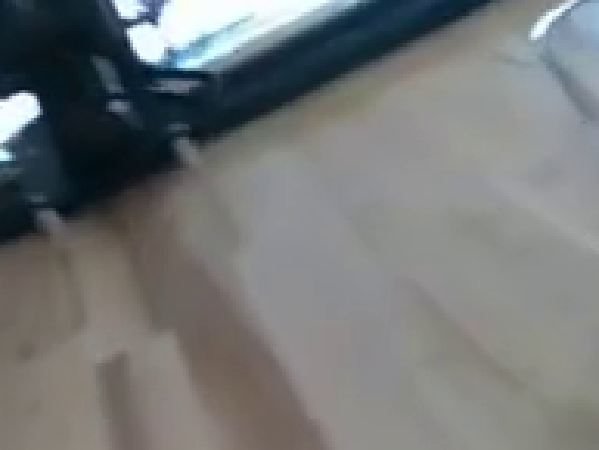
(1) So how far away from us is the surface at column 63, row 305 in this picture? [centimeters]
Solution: Somewhere near 59.0 centimeters.
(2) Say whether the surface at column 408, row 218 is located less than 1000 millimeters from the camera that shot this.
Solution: yes
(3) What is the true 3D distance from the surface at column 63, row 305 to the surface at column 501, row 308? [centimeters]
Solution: It's about 26.8 centimeters.
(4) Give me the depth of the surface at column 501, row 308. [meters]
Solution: Close to 0.442 meters.
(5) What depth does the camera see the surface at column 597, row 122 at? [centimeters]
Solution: The surface at column 597, row 122 sits about 55.0 centimeters away.
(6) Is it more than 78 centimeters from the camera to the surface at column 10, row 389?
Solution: no
